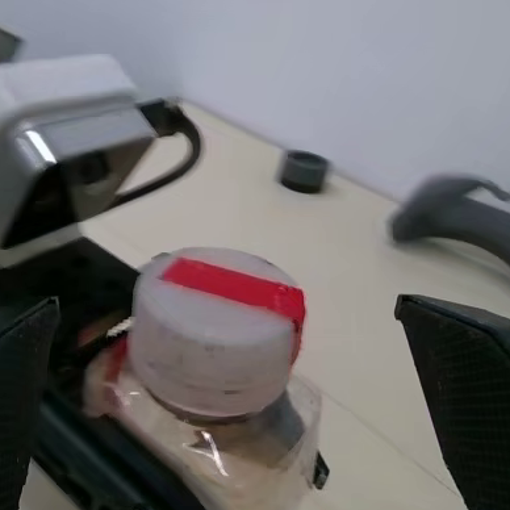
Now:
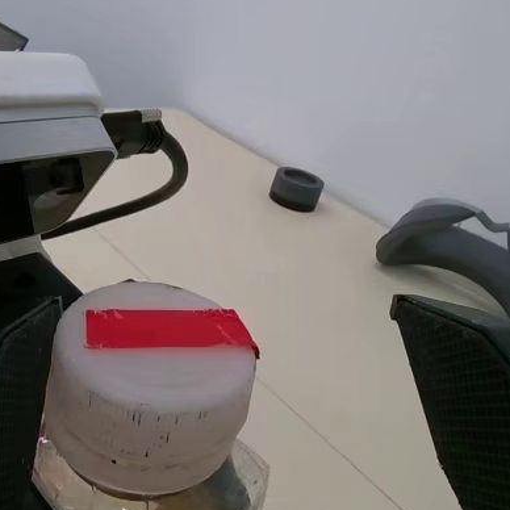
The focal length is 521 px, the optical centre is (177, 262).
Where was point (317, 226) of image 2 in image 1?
[325, 206]
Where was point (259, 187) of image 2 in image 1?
[264, 171]
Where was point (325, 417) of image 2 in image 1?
[355, 395]
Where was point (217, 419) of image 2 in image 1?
moved
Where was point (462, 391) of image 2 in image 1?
on the gripper
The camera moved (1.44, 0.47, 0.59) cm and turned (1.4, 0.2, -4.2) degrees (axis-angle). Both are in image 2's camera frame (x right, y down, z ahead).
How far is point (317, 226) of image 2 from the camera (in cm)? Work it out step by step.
Same point in image 1: (325, 206)
Lens distortion: small
Corrected for the turn = (325, 206) rotated by (-1.4, -0.2, 4.2) degrees = (326, 230)
Shift in x = 326 − 317 = 9 px, too small to triangulate
Depth by eye ≈ 63.8 cm
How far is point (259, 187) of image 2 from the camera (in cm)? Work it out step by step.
Same point in image 1: (264, 171)
Lens distortion: small
Corrected for the turn = (264, 171) rotated by (-1.4, -0.2, 4.2) degrees = (268, 191)
Shift in x = 268 − 259 = 9 px, too small to triangulate
Depth by eye ≈ 70.7 cm
